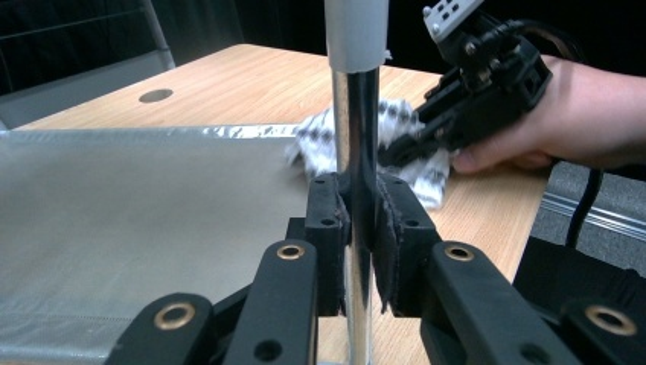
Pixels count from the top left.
- Which sits in front relative to the camera, the spot at <72, 350> or the spot at <125, 201>?
- The spot at <72, 350>.
- From this vantage point, how far off is the spot at <197, 47>? Roughly is fine.
- ~190 cm.
- What's the spatial distance between the spot at <128, 50> and the spot at <573, 198>? Roughly is fine.
- ~199 cm.
- Which one is less deep in the scene, the spot at <530, 210> or the spot at <573, 198>?
- The spot at <530, 210>.
- Is the spot at <594, 122> at less than 51 cm from the camera? Yes or no?
- Yes.
- depth of the spot at <128, 50>
Roughly is fine.
- ~157 cm.
- Find the real distance, not the image one, between the spot at <125, 201> and the spot at <72, 350>. Roughly is fine.
- ~14 cm.
